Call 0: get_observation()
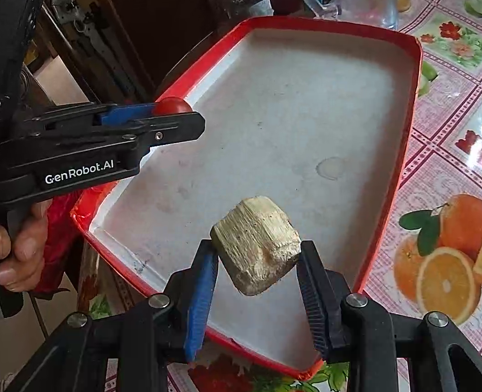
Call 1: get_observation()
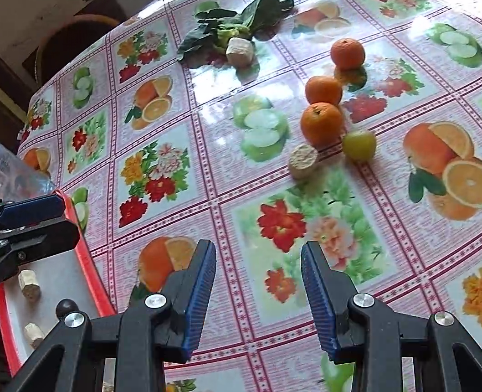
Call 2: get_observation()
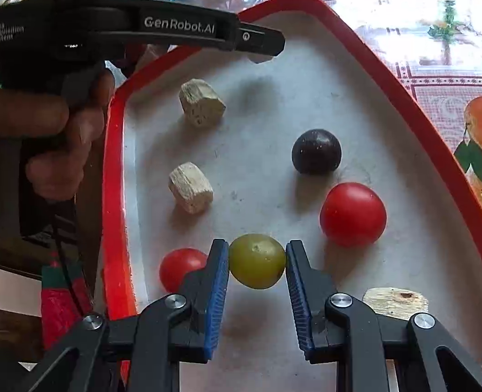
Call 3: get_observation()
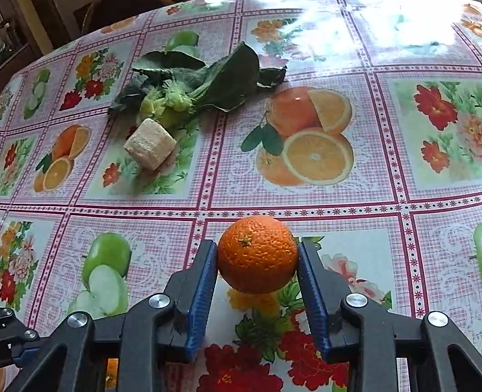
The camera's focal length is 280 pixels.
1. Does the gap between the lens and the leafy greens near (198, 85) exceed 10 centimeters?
Yes
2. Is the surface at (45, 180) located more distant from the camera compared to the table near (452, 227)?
Yes
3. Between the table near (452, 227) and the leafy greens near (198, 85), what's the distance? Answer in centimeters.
23.4
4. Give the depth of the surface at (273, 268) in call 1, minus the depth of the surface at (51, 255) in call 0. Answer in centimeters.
-30.1
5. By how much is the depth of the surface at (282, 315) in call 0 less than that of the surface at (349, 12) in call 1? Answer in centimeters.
14.3
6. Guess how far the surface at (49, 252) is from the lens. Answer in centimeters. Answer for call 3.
18.7
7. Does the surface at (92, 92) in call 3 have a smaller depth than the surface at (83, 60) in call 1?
Yes
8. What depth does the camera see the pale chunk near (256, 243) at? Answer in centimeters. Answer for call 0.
10.9
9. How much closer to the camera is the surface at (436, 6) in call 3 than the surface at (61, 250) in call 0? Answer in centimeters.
29.4
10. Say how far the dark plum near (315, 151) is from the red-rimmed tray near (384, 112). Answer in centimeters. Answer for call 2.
5.6
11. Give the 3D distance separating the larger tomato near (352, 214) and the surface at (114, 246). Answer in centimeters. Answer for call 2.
15.3
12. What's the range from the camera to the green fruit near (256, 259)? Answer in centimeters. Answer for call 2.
11.9
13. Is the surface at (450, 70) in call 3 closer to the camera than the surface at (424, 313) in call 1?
No
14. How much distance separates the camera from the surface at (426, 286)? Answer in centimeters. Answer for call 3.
11.8
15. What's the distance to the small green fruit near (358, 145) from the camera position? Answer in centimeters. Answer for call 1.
19.4
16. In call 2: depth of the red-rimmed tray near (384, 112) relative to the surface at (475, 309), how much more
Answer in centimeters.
5.5
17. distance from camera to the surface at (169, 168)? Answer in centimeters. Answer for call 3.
20.7
